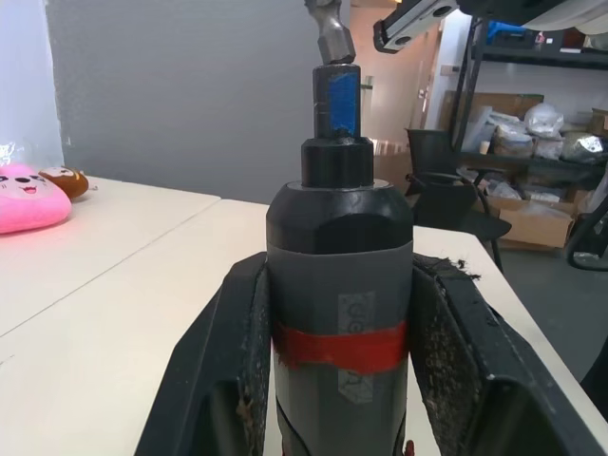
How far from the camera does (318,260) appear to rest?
73mm

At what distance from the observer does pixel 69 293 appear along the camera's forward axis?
309 millimetres

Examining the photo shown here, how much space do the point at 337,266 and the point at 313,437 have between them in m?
0.040

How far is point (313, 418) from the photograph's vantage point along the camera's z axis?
0.081 m

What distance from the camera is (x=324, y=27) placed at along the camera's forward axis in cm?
8.0

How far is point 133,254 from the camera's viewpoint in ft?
1.293

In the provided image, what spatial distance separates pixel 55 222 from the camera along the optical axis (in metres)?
0.443

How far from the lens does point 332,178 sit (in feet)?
0.252

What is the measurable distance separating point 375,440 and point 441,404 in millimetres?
23

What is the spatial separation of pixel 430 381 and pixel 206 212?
0.510 m

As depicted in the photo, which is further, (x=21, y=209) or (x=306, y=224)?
(x=21, y=209)

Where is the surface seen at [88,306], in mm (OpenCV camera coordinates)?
(-168, 61, 293)

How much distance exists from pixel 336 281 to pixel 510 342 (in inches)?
1.21

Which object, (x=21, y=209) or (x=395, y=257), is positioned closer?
(x=395, y=257)

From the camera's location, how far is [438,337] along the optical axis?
0.223 ft

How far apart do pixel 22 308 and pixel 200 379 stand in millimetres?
300

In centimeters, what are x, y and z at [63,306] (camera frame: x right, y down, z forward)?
(-18.6, 6.1, 28.9)

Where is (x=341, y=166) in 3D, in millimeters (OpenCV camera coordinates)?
(8, -12, 76)

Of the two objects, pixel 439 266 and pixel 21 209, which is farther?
pixel 21 209

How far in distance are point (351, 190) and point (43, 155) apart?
857mm

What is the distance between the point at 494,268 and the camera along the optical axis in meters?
0.453
